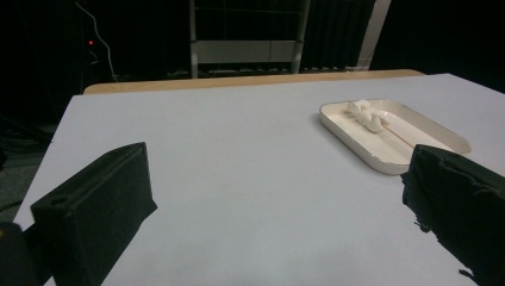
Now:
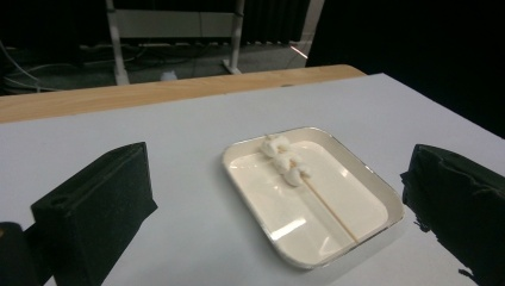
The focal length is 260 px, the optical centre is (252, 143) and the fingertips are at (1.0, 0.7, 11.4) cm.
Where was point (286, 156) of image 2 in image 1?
[368, 112]
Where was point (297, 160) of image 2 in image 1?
[376, 113]
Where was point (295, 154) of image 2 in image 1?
[375, 110]
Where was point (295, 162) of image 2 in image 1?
[376, 115]
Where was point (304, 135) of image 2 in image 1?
[379, 106]
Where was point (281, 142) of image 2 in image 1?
[363, 103]
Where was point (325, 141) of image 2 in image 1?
[397, 109]
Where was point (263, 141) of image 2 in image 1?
[348, 104]
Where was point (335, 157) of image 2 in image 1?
[406, 121]
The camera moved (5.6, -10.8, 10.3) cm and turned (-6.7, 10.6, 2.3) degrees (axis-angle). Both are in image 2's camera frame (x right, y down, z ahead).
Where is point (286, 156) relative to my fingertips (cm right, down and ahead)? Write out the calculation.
Match in image 1: (368, 112)
Lens distortion: small
Corrected for the turn = (368, 112) rotated by (6.7, -10.6, -2.3) degrees = (314, 80)
Parallax in y = 80 - 156 = -76 px
Pixels from centre = 80 - 143 = -63 px
Depth = (focal length * move down - pixels from centre * move ahead) / parallax = (260 * (-10.8) - (-63) * 10.3) / (-76) = (-2808 - (-648.9)) / (-76) = -2159.1 / (-76) = 28.4 cm
Right of the camera = (x - centre x) * depth / focal length = (286 - 252) * 28.4 / 260 = 3.7 cm
Down from the camera = (y - centre y) * depth / focal length = (156 - 143) * 28.4 / 260 = 1.4 cm
Offset = (right, down, depth) - fingertips = (3.7, 1.4, 28.4) - (1.0, 0.7, 11.4) = (2.7, 0.7, 17.0) cm
Between the fingers? no
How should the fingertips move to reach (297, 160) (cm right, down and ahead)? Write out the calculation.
Match in image 1: (376, 113)
Lens distortion: small
Corrected for the turn = (376, 113) rotated by (6.7, -10.6, -2.3) degrees = (321, 81)
Parallax in y = 81 - 160 = -79 px
Pixels from centre = 81 - 143 = -62 px
Depth = (focal length * move down - pixels from centre * move ahead) / parallax = (260 * (-10.8) - (-62) * 10.3) / (-79) = (-2808 - (-638.6)) / (-79) = -2169.4 / (-79) = 27.5 cm
Right of the camera = (x - centre x) * depth / focal length = (297 - 252) * 27.5 / 260 = 4.8 cm
Down from the camera = (y - centre y) * depth / focal length = (160 - 143) * 27.5 / 260 = 1.8 cm
Offset = (right, down, depth) - fingertips = (4.8, 1.8, 27.5) - (1.0, 0.7, 11.4) = (3.8, 1.1, 16.1) cm
Between the fingers? no
